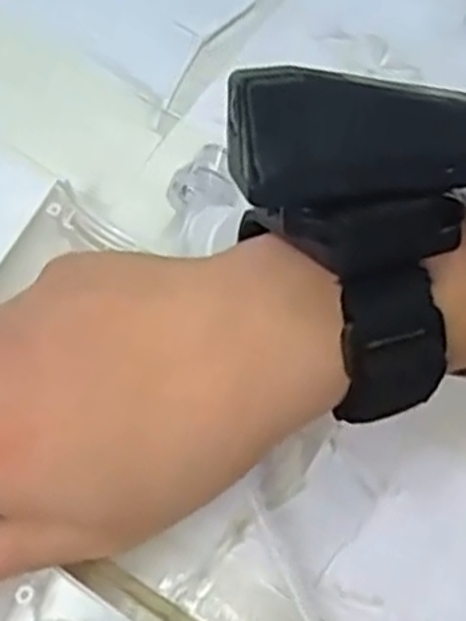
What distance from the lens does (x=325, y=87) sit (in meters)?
0.183

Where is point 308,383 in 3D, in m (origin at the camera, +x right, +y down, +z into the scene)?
(0.018, 0.017, 0.211)

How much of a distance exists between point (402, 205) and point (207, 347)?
58 millimetres

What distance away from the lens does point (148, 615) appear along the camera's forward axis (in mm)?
279

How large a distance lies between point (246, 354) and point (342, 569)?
0.345 ft

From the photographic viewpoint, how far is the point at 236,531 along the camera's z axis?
0.933 ft

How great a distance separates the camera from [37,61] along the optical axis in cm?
34.8

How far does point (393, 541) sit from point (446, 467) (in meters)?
0.029

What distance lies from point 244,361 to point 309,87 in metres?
0.068

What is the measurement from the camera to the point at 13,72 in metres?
0.347

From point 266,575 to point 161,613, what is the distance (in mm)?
34

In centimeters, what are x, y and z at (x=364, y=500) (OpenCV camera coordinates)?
(4.2, 6.0, 28.8)

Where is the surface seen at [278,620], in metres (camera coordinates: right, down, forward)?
(0.014, 0.093, 0.277)

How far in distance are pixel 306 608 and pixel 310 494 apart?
0.033 m

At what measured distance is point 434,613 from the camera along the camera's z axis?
278 mm

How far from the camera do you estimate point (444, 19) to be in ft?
1.174

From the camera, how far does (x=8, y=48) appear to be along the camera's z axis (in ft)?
1.150

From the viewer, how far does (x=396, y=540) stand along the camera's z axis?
0.285 metres
